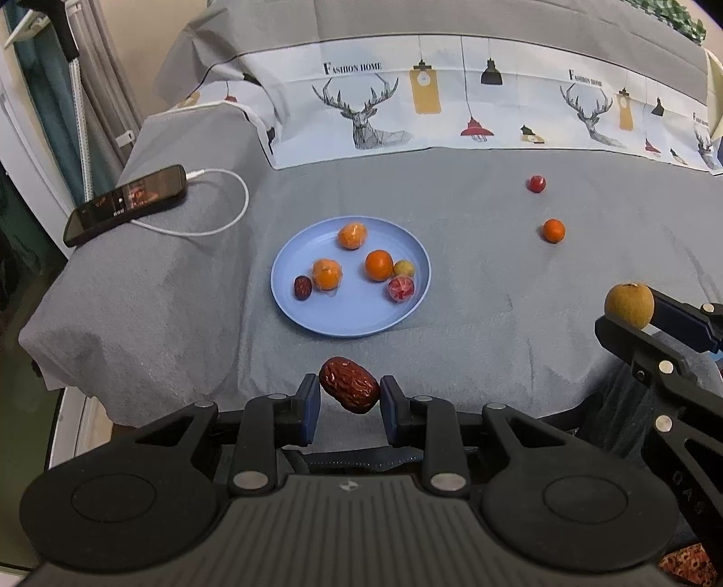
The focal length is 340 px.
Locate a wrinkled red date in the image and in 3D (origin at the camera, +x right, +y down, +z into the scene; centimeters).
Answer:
(349, 385), at (-0.2, 3.5, 13.8)

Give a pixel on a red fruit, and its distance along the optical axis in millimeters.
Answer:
[536,184], 515 millimeters

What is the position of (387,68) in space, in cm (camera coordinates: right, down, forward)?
(7.5, -52.0, 62.0)

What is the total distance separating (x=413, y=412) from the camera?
0.336ft

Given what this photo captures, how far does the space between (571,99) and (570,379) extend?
0.75 metres

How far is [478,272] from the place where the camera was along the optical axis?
431 mm

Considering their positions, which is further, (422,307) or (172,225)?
(422,307)

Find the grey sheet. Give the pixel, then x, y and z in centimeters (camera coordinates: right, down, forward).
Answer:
(475, 289), at (15.6, -1.5, 41.4)

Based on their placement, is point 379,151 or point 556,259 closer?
point 556,259

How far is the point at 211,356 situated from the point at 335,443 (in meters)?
0.15

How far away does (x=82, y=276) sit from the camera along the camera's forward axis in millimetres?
263

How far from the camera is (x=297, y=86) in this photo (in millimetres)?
612

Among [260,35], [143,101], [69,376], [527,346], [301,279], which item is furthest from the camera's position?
[143,101]

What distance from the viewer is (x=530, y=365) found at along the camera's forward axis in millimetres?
342

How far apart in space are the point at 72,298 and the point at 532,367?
0.50 meters

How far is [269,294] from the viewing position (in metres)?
0.44

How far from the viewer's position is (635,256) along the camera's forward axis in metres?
0.42

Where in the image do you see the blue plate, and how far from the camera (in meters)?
(289, 298), 0.419 meters

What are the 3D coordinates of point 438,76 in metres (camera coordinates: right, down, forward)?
(0.192, -0.512, 0.625)

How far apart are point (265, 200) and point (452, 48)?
549mm

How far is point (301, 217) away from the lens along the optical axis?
0.53 metres
